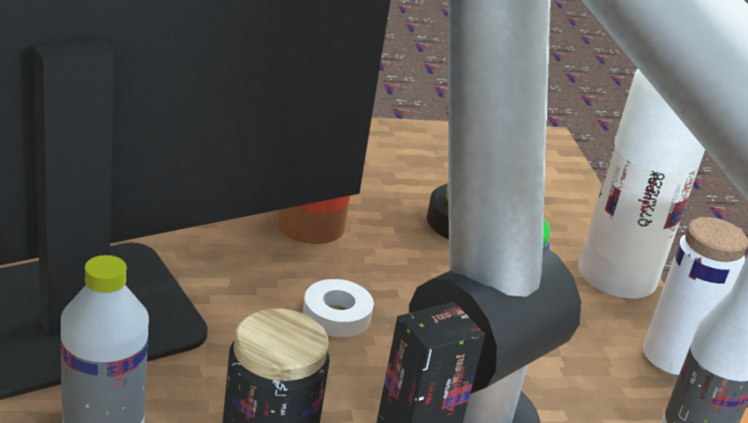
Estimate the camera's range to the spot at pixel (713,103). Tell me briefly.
Maybe 0.62 m.
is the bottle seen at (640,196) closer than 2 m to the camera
Yes.
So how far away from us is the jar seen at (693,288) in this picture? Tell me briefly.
Roughly 1.01 m from the viewpoint.
